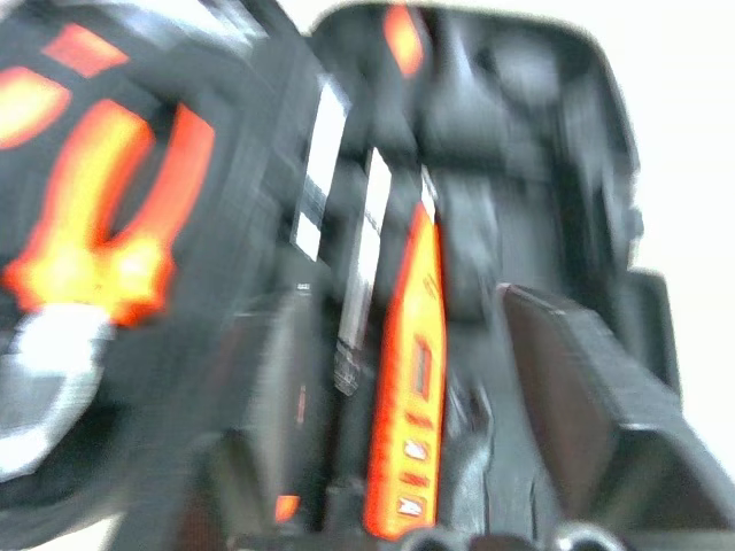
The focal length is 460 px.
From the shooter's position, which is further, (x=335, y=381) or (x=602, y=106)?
(x=602, y=106)

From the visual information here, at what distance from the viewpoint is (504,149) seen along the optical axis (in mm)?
181

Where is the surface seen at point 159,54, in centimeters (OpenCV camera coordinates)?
(-8.5, -9.2, 18.4)

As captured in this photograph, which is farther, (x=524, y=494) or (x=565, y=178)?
(x=565, y=178)

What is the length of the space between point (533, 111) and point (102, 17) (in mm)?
188

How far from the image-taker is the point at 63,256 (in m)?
0.14

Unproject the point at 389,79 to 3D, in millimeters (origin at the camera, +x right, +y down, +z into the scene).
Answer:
(10, -84, 189)

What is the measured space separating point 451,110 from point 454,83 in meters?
0.02

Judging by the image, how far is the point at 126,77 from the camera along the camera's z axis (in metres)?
0.18

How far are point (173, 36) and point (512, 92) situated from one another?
0.15m

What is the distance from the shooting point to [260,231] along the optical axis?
0.15 metres

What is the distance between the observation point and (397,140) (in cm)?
17.7

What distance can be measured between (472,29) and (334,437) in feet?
0.61

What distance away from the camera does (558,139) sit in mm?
183

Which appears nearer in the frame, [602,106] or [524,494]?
[524,494]

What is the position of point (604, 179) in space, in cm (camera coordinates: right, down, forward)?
(9.0, -3.7, 16.9)

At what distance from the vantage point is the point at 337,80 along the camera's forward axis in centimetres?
19.0

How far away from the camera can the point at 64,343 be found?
0.435 feet

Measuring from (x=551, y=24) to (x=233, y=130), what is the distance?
0.15 m

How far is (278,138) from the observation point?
0.17 m

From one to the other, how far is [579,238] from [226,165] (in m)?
0.13
